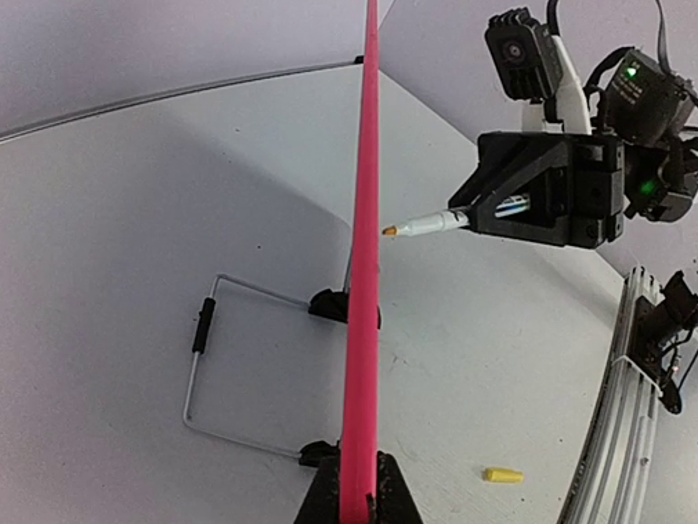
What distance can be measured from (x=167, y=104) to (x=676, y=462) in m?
0.886

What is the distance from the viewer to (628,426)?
532 millimetres

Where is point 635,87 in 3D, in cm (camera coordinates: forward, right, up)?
(27.0, 19.9, 11.9)

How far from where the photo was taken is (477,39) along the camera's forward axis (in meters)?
0.852

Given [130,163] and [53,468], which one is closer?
[53,468]

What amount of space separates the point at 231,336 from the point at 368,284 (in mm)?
335

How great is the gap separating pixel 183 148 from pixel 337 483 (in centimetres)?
53.6

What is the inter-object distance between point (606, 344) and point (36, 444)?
72.7 cm

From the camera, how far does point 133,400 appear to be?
1.098ft

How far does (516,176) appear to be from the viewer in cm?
24.1

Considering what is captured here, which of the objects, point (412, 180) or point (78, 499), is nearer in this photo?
point (78, 499)

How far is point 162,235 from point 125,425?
0.201 m

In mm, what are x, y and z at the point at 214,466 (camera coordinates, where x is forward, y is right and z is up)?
(330, -103, -158)

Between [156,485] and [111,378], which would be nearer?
[156,485]

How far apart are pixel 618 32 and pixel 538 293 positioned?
50.4 cm

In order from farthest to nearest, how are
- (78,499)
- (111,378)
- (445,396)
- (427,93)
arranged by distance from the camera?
(427,93), (445,396), (111,378), (78,499)

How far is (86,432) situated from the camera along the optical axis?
0.987 feet

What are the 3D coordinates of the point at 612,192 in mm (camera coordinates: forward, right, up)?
(247, 156, 39)

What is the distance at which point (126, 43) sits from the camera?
20.07 inches

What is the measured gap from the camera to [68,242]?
393 mm

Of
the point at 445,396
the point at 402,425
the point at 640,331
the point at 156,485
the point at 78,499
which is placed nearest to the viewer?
the point at 78,499

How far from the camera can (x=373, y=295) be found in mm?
100

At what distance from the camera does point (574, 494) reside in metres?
0.442
